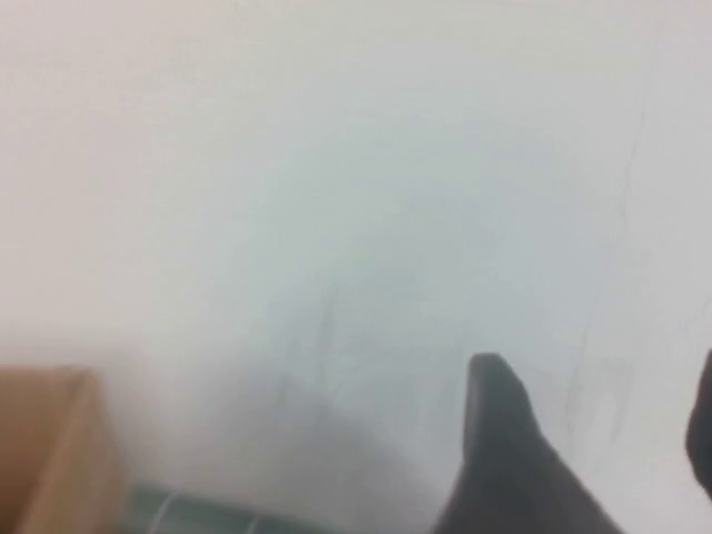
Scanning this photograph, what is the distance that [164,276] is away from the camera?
0.389 m

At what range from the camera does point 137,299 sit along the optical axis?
1.301 feet

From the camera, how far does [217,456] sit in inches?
16.61

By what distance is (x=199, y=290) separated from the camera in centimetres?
38.7

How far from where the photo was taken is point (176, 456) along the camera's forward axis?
427 millimetres

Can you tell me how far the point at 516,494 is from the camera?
72 mm

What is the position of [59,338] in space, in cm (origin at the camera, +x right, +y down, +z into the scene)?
(-18.1, 4.1, 42.5)

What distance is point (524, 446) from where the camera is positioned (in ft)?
0.275

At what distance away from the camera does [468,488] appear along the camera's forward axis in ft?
0.247

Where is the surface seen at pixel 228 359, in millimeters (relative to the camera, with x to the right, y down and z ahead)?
(-70, 51, 394)

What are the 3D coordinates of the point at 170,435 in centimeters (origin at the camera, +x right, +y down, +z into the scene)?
(-11.1, 10.2, 42.3)

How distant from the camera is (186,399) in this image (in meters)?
0.412
